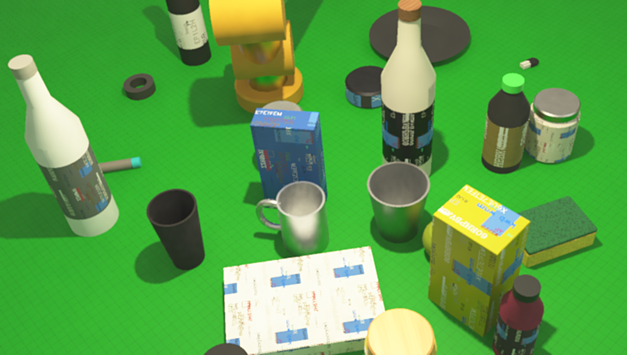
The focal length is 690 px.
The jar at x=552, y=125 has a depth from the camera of 40.3 inches.
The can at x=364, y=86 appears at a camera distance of 47.1 inches.
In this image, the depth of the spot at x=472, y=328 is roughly 34.9 inches.
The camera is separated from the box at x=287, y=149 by 38.0 inches.
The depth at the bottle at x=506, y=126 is 39.6 inches.
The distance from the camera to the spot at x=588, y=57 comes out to 49.5 inches.
